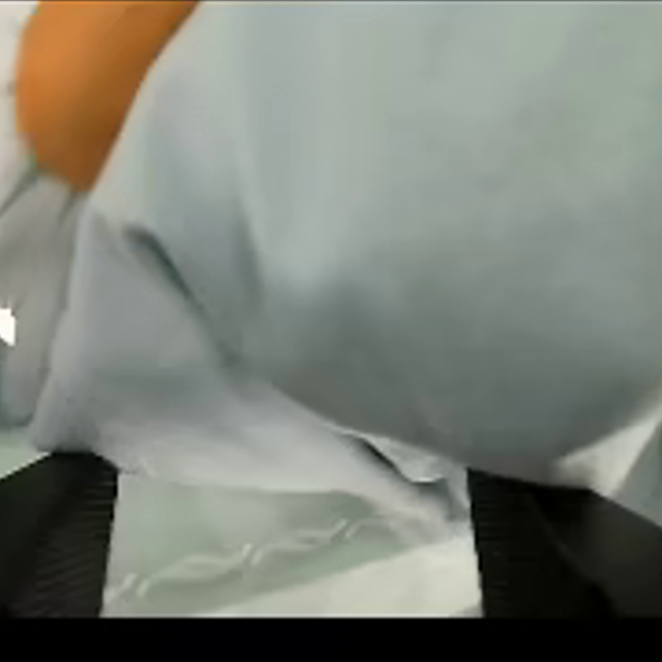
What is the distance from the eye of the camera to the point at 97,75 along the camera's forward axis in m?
0.127

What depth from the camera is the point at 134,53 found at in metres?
0.128

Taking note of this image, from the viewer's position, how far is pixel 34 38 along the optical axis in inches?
4.72

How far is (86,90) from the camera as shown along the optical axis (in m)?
0.127

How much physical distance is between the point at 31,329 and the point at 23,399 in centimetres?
1.4

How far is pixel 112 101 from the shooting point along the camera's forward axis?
13.0 cm

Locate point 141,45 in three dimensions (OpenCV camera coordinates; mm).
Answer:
(-28, -42, 128)

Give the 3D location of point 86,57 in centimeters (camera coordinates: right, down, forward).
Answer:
(-3.5, -3.9, 12.5)

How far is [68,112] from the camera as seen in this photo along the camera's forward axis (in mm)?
128

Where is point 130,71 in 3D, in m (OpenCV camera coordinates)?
(-0.029, -0.038, 0.129)

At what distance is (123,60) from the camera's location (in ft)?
0.418

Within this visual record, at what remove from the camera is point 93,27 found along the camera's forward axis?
123mm

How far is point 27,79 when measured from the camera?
123 millimetres
